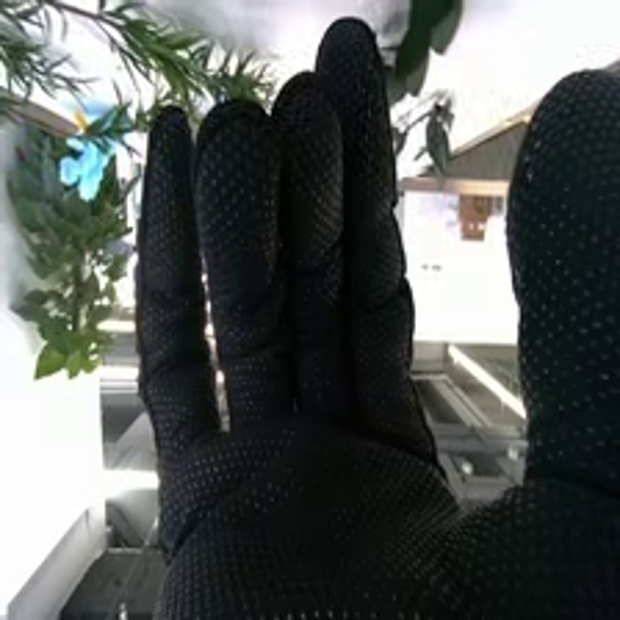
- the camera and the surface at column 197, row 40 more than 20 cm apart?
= No
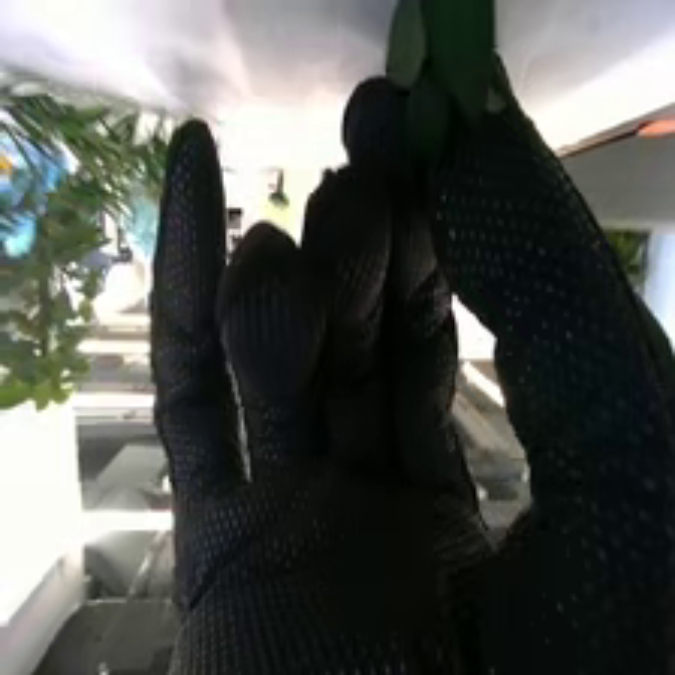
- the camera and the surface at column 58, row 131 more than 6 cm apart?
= Yes
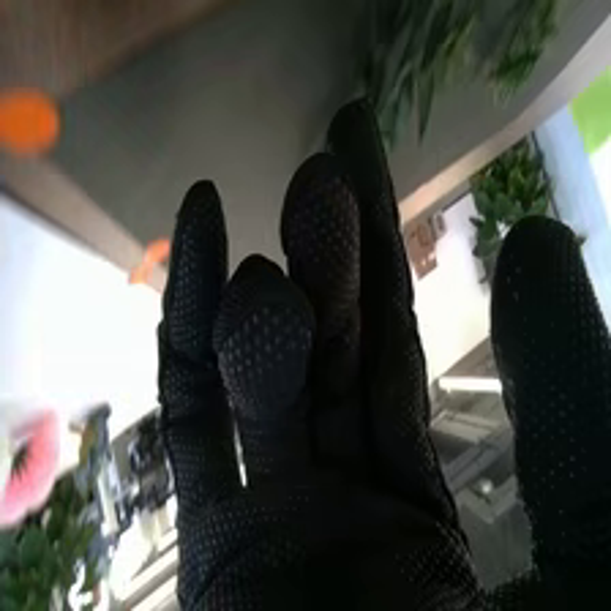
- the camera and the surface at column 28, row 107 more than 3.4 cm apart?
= Yes
